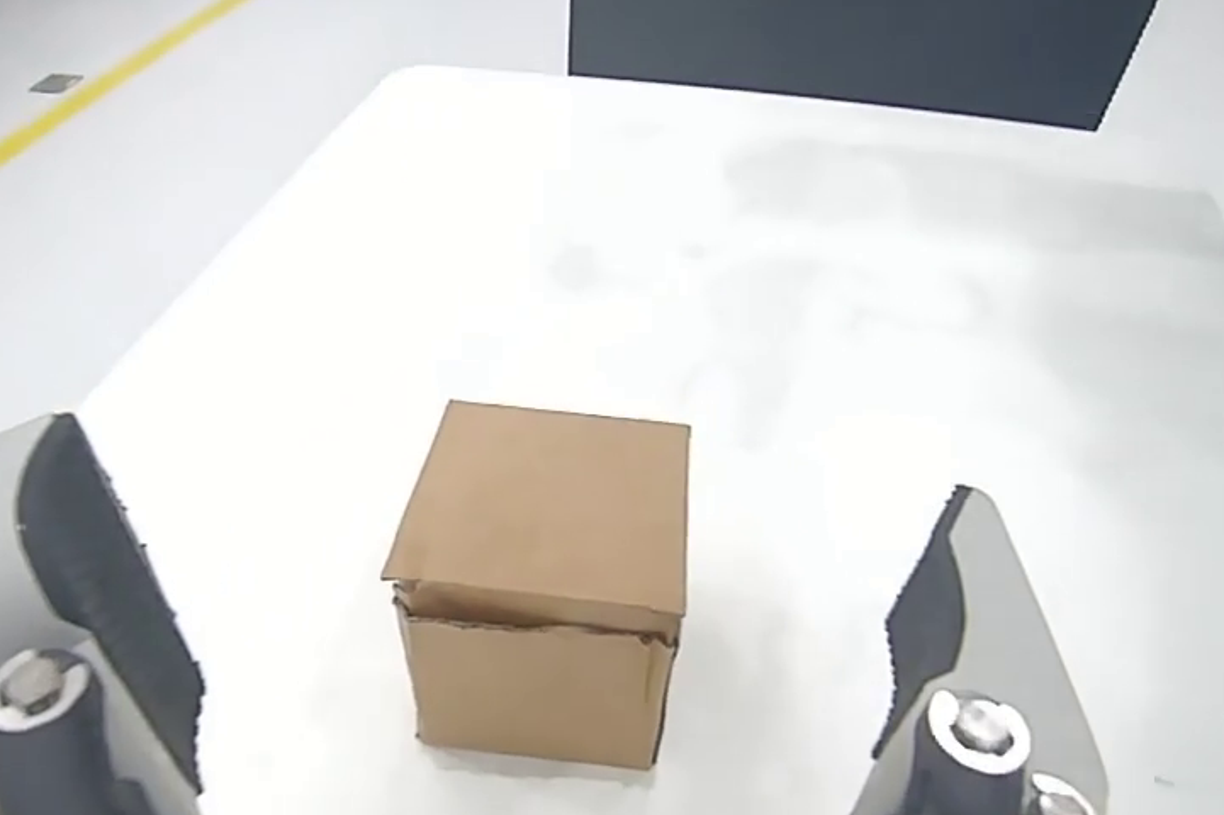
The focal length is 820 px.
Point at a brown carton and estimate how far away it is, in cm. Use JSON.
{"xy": [539, 550], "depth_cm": 22.6}
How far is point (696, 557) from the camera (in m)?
0.33
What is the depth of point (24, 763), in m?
0.07
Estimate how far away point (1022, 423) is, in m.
0.38
